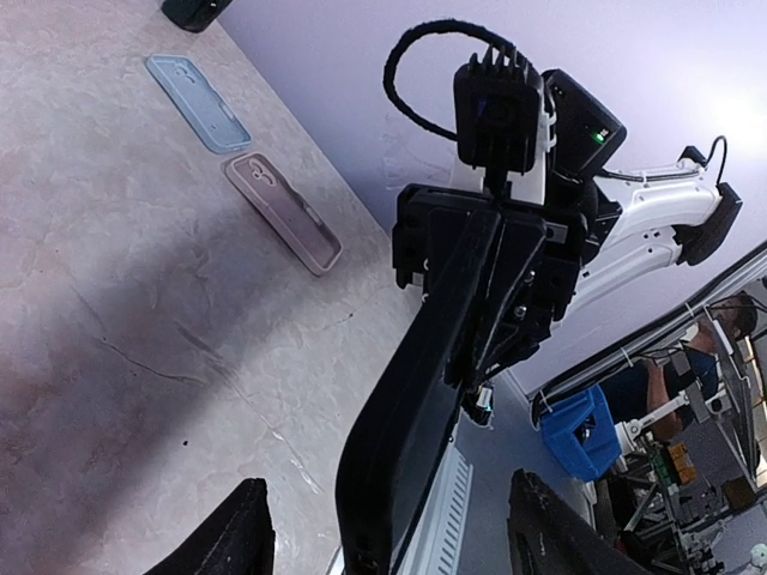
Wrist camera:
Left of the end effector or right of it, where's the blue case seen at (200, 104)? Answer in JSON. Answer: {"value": "left"}
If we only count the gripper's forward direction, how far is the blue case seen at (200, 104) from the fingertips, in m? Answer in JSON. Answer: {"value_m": 0.390}
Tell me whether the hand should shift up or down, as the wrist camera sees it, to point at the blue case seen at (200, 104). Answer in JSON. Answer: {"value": "up"}
